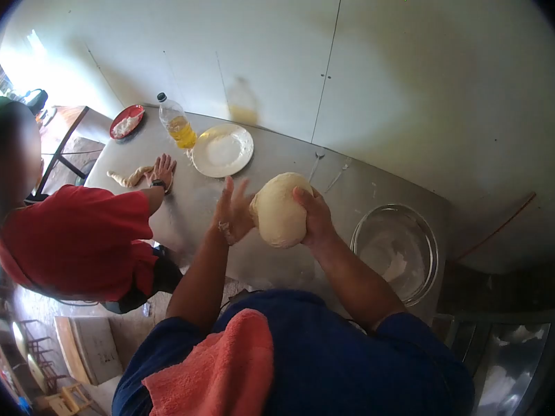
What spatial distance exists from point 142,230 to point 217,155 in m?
0.456

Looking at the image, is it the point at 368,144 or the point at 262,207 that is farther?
the point at 368,144

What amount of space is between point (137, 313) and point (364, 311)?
1.775m

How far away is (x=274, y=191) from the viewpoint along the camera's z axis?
0.372m

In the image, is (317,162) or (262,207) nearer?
(262,207)

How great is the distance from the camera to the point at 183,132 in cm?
73.5

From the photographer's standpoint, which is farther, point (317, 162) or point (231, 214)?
point (317, 162)

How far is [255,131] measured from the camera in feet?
2.743

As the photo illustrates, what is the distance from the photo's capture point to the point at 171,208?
815mm

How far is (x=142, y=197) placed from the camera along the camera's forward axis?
48.2 cm

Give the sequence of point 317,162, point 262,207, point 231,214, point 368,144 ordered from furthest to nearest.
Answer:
point 317,162, point 368,144, point 231,214, point 262,207

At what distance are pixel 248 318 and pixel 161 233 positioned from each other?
0.651m

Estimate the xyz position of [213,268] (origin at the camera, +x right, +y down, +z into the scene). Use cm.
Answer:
(-13.0, 12.3, 40.8)

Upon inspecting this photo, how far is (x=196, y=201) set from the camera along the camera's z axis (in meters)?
0.809

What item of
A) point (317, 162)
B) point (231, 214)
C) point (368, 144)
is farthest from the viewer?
point (317, 162)

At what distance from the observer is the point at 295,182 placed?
368 mm

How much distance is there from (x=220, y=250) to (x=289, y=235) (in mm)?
151

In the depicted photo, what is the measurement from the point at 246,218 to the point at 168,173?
50.2 cm

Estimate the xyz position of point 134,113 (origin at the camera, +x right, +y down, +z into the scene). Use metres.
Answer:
(-0.809, -0.530, 0.914)

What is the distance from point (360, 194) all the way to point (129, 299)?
946mm

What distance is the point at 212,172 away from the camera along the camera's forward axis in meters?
0.803

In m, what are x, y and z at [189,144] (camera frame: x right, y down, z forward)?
(-0.370, -0.267, 0.818)

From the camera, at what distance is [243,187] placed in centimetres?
50.0
